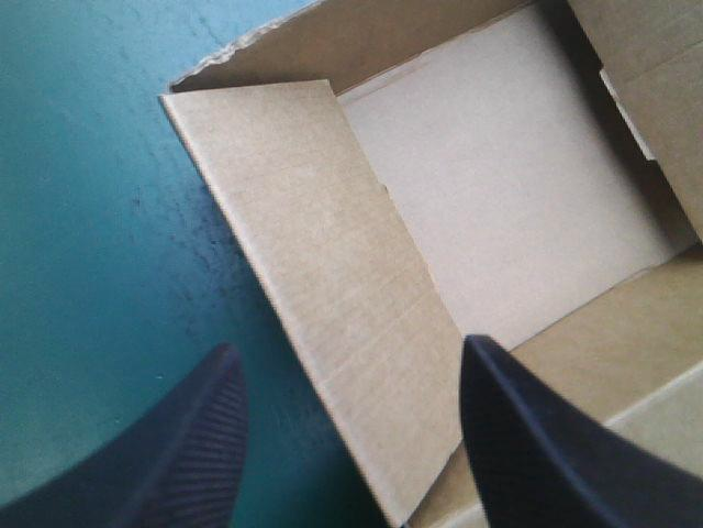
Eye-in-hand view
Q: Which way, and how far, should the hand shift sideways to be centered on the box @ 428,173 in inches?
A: 2 to the right
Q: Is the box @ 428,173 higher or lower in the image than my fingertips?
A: higher
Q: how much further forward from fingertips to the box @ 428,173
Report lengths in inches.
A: 8
